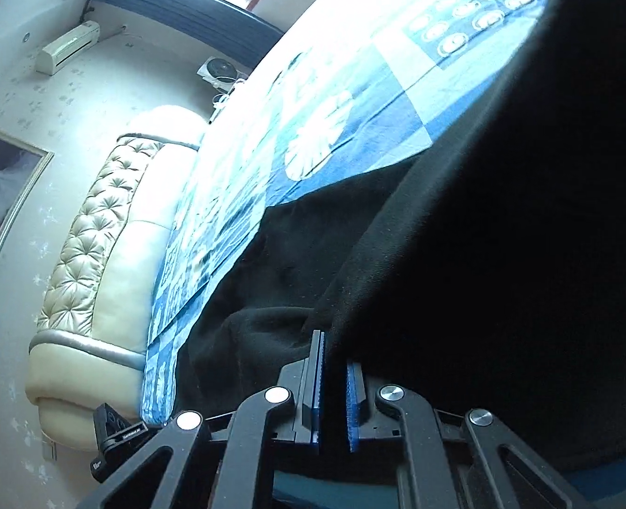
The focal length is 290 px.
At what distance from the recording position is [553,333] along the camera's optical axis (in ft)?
0.28

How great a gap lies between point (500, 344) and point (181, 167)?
5.502ft

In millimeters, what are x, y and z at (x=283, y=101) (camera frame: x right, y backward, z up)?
(-70, -560, 332)

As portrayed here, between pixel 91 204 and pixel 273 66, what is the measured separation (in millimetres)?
1106

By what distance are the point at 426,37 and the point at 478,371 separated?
0.33 m

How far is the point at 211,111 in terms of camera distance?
2182 millimetres

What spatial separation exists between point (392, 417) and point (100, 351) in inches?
46.99

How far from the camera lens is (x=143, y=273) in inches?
43.34

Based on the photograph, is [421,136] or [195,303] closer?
[421,136]

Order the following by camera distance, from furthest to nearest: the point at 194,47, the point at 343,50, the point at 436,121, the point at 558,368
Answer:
the point at 194,47, the point at 343,50, the point at 436,121, the point at 558,368

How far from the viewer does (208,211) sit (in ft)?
2.48

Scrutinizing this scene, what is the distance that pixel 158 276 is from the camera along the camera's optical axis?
113.2 centimetres

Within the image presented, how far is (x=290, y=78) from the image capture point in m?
0.60

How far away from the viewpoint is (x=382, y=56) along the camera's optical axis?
294 millimetres

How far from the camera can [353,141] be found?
27.5 centimetres

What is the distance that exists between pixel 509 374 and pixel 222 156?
0.97 metres

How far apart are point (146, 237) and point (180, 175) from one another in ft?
1.43

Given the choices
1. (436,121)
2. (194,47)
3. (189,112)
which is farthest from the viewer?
(194,47)

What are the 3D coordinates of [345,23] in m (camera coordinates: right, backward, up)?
(0.059, -0.488, 0.522)

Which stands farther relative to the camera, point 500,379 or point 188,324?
point 188,324

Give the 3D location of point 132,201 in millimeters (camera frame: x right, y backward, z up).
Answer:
(-931, -1247, 278)

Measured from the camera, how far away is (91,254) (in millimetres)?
1035

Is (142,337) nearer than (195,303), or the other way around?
(195,303)
